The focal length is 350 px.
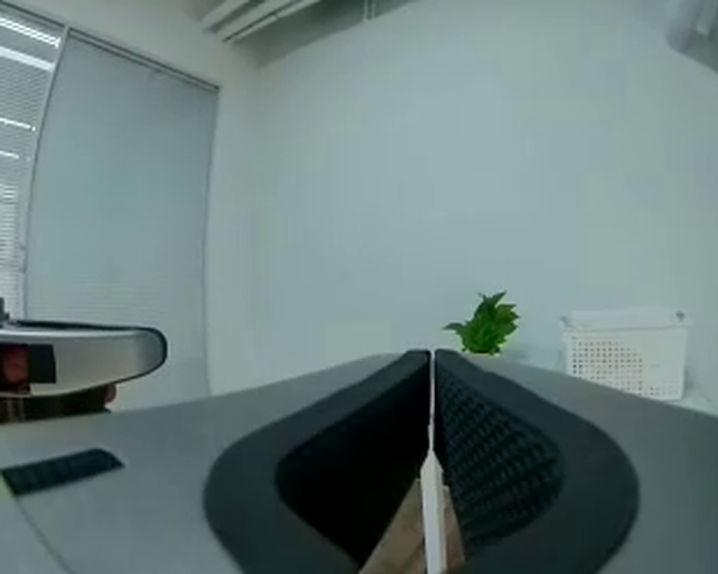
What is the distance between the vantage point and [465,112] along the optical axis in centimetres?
145.1

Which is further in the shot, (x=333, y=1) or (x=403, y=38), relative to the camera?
(x=333, y=1)

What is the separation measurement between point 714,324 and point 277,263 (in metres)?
2.307

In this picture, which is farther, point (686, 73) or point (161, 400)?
point (161, 400)

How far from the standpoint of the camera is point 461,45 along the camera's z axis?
1.415m

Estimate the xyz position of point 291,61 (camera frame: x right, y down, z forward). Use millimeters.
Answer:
(-554, -1565, 2186)

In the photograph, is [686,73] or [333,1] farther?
[333,1]

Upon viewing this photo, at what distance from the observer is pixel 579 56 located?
108.5 cm

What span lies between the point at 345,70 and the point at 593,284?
182.4 cm

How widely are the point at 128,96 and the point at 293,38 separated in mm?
1223

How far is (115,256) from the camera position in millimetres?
1931

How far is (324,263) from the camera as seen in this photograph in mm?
2072

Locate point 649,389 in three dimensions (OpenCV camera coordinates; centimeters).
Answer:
(74.0, 32.9, 76.9)

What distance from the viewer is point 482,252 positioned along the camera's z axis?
1.490 metres

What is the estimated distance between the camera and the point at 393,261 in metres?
1.780

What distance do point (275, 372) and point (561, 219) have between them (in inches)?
77.26

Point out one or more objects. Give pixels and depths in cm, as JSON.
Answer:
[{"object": "basket", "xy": [628, 356], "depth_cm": 78.5}]

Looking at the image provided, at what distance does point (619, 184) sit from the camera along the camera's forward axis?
109.7cm
